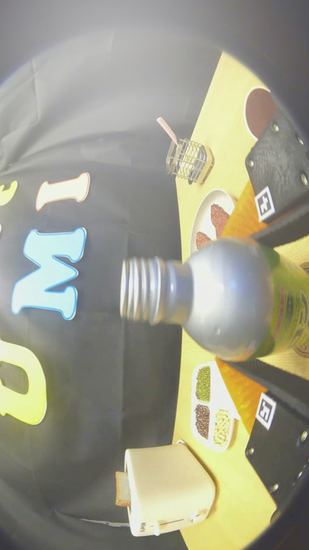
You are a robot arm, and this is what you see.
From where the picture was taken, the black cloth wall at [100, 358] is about 47.9 centimetres away.
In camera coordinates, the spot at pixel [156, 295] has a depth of 8.4 centimetres.
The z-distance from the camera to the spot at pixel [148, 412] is 44.7 centimetres.
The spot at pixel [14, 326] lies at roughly 45.6 centimetres from the camera.
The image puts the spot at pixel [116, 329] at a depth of 51.9 centimetres.
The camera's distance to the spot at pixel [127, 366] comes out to 48.5 centimetres.
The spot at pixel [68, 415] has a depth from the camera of 39.0 centimetres.
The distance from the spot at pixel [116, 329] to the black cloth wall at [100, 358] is 9.9 centimetres.
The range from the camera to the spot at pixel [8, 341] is 43.1 centimetres.
